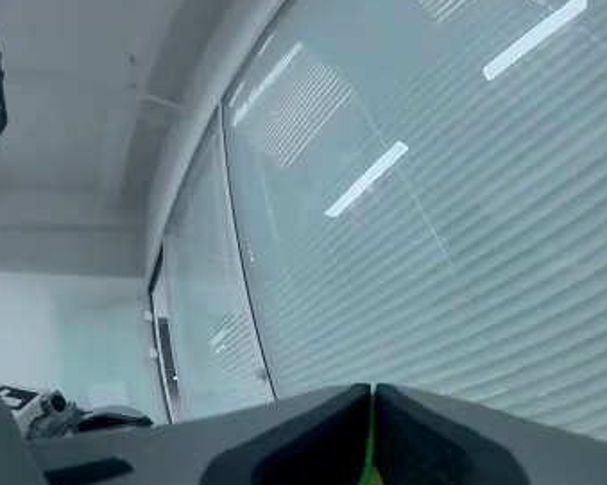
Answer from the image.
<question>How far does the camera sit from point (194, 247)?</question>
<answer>1.279 m</answer>
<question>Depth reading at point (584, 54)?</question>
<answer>0.186 m</answer>
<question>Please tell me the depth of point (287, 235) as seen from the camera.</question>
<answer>0.662 m</answer>
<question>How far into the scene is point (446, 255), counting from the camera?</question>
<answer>0.342 m</answer>
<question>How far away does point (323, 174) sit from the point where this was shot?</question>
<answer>0.577 m</answer>
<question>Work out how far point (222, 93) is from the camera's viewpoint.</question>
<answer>1.228 m</answer>
